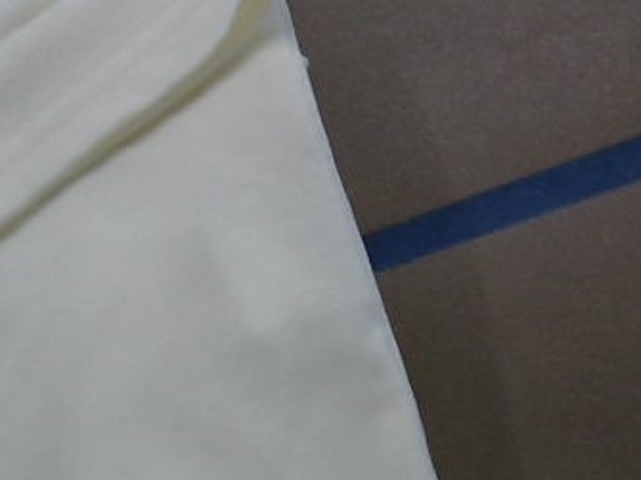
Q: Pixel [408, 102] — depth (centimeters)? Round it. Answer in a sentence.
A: Pixel [408, 102] sits about 22 centimeters away.
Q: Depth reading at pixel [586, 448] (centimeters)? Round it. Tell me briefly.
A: Close to 19 centimeters.
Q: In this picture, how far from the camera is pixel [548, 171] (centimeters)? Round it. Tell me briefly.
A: Estimated at 21 centimeters.
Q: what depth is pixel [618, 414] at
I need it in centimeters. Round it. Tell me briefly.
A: Looks like 19 centimeters.
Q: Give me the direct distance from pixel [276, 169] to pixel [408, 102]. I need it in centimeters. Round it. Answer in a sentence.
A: My estimate is 4 centimeters.
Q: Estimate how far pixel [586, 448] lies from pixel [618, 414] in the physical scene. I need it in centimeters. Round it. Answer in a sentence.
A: They're about 1 centimeter apart.
